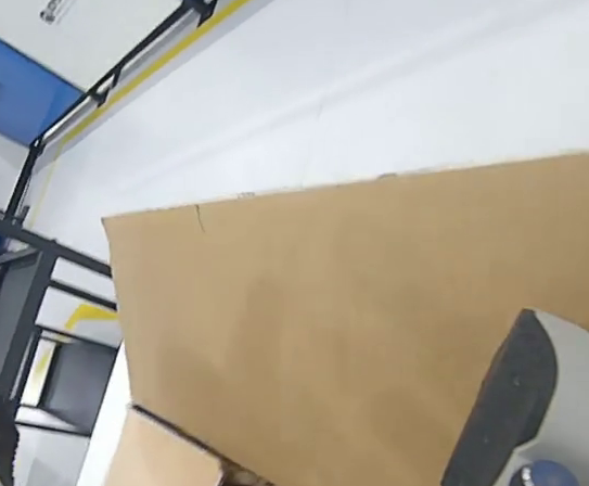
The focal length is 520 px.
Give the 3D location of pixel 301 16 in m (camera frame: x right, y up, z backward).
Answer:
(0.026, 0.881, -2.169)

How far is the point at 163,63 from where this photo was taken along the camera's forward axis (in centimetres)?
310.4

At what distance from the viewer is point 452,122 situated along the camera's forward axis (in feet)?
4.481

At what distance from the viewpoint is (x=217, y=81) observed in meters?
2.489

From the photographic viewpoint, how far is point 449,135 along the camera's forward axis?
1352 millimetres

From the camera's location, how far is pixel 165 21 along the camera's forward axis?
3.108 meters

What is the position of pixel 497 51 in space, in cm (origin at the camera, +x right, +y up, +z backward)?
(50.3, 46.3, -135.2)

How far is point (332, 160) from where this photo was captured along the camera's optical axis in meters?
1.651

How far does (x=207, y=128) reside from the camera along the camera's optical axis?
7.787ft

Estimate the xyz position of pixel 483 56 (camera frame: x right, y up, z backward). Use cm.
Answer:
(47.8, 45.9, -138.0)

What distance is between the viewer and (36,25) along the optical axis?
10.663 ft

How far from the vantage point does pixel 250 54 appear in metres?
2.356
